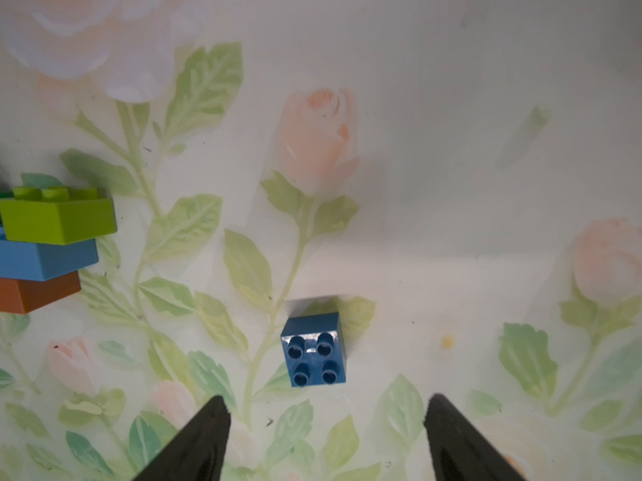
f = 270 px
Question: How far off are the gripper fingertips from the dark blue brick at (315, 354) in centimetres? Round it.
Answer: 5 cm

